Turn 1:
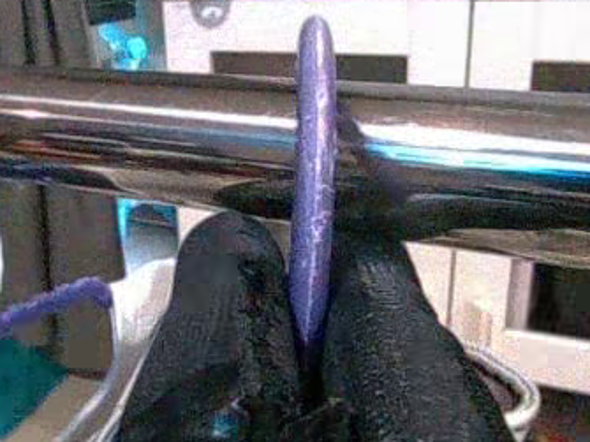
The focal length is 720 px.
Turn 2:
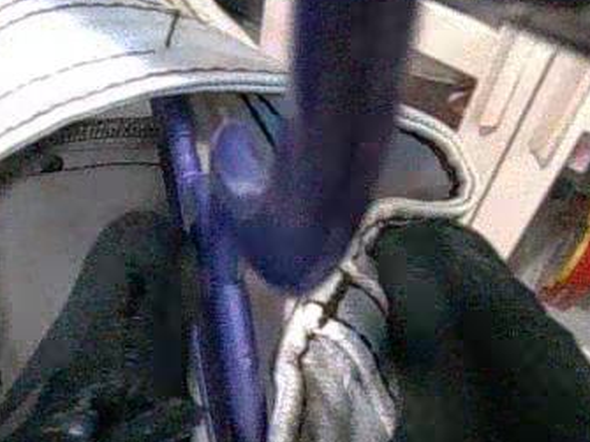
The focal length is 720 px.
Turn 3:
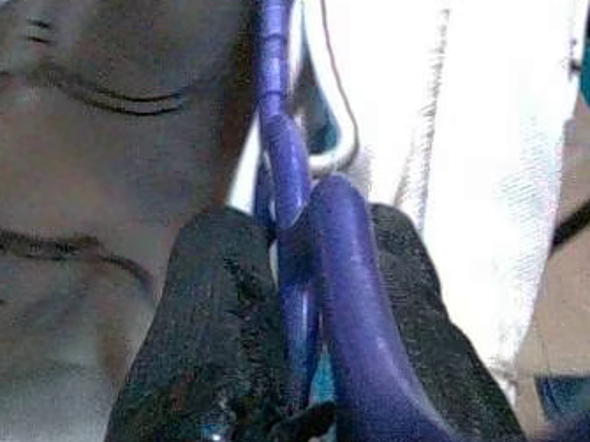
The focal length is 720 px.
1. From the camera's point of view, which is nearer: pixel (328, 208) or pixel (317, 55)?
Pixel (328, 208)
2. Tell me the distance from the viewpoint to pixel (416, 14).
~111 millimeters
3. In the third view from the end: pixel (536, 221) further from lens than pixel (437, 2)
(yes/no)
No
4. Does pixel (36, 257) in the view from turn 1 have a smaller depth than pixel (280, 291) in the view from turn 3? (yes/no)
No
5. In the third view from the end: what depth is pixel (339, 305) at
~79 millimeters
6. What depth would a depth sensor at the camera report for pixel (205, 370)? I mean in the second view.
~84 millimeters
